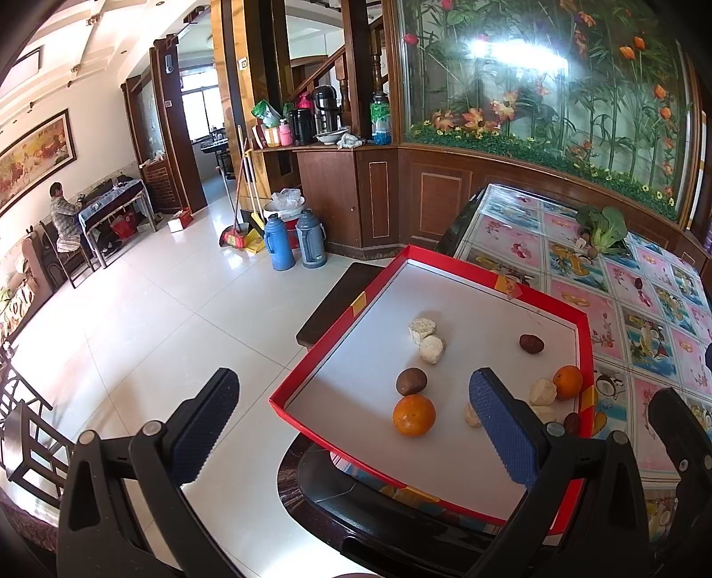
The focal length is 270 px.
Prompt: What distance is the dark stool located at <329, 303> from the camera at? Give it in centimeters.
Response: Around 74.1 centimeters.

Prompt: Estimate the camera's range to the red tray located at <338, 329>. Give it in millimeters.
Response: Around 256 millimeters.

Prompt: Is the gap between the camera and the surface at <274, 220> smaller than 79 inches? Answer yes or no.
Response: Yes.

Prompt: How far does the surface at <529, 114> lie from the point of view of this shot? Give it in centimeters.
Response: Around 91.7 centimeters.

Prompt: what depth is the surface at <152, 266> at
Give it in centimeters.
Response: Around 200.9 centimeters.

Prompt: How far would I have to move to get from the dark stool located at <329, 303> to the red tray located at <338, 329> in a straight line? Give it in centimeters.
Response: Around 48.8 centimeters.

